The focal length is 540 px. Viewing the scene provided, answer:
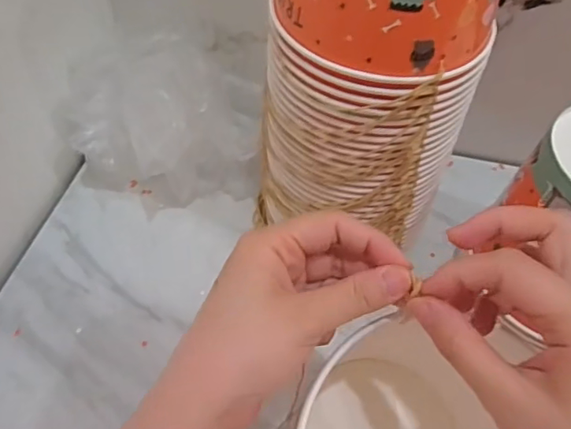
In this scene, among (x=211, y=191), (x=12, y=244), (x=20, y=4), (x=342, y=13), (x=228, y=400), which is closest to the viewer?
(x=228, y=400)

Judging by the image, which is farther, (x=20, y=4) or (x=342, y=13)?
(x=20, y=4)

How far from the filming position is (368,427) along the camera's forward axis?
40.1 centimetres

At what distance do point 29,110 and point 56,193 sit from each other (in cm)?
9.9

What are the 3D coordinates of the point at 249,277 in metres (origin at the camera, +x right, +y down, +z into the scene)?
(-0.017, 0.030, 0.260)

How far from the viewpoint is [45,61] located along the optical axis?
0.511 meters

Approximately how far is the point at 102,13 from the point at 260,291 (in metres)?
0.441

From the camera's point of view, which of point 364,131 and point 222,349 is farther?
point 364,131

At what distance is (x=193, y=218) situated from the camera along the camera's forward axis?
0.571 m

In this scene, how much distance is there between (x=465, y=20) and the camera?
333 mm

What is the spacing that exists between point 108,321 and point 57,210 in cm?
14.9

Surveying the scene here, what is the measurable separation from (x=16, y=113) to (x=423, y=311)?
0.401 metres

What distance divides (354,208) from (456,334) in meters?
0.199

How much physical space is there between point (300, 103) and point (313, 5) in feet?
0.252

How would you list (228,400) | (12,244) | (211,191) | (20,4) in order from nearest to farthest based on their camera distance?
(228,400), (20,4), (12,244), (211,191)

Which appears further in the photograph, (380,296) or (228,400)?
(380,296)

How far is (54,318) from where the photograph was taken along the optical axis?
0.485m

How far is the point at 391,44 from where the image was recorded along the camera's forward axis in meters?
0.335

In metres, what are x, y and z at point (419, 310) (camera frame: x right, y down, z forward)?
(0.066, 0.047, 0.268)

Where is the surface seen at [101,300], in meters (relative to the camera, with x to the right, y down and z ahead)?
(-0.168, 0.079, 0.499)

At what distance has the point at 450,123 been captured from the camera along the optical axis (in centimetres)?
41.0

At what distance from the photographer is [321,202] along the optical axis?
0.455 meters

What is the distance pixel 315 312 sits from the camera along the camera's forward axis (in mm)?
254
